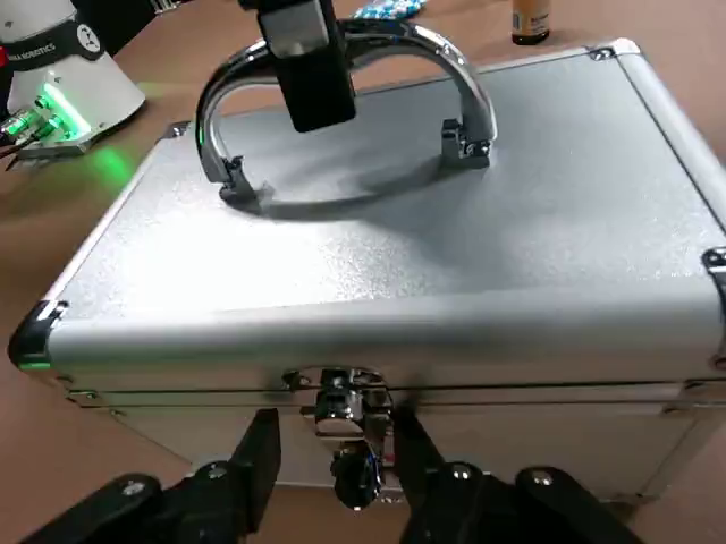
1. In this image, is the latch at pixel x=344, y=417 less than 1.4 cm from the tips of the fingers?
No.
